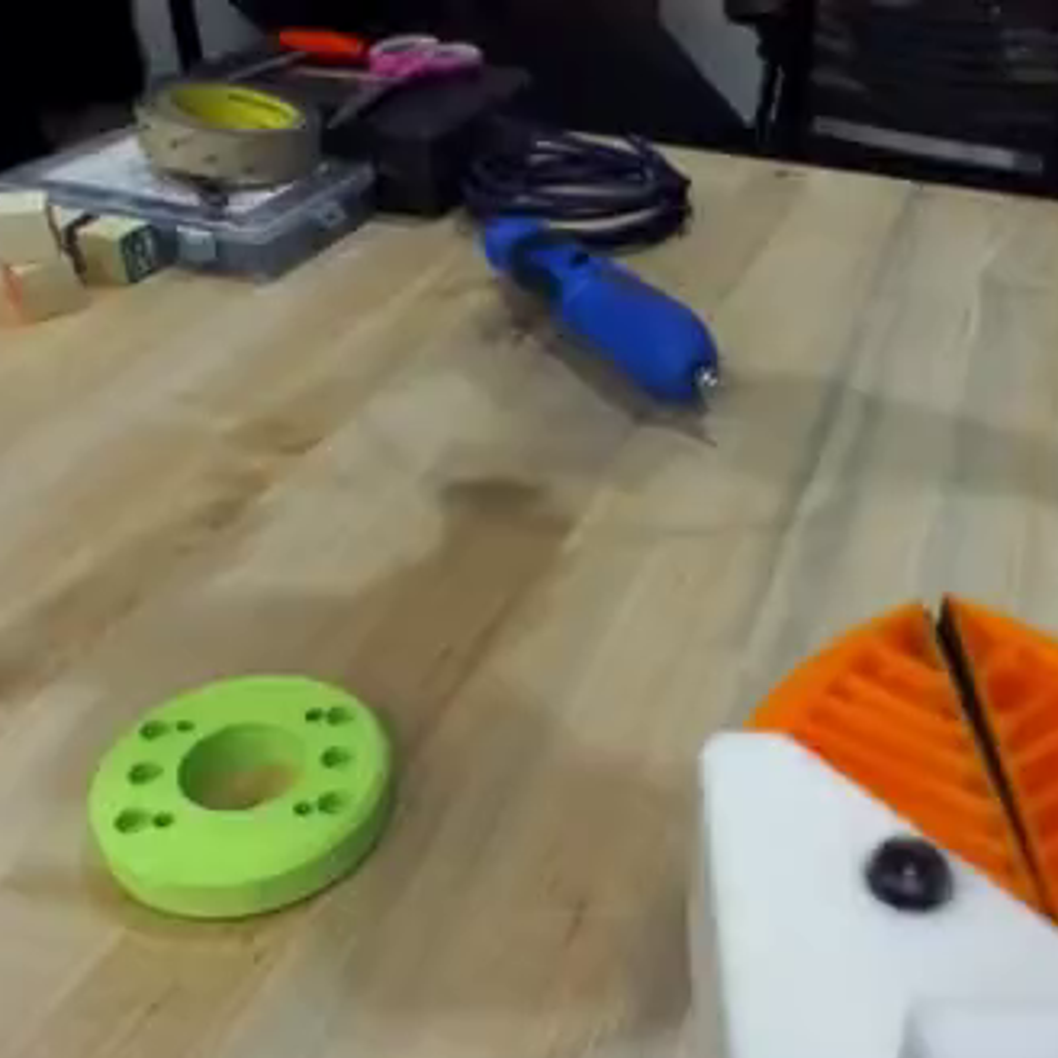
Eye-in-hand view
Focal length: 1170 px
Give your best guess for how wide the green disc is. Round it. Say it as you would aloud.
Three inches

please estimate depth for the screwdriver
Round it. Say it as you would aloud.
Twenty-three inches

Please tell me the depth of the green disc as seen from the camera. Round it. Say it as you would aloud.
Fifteen inches

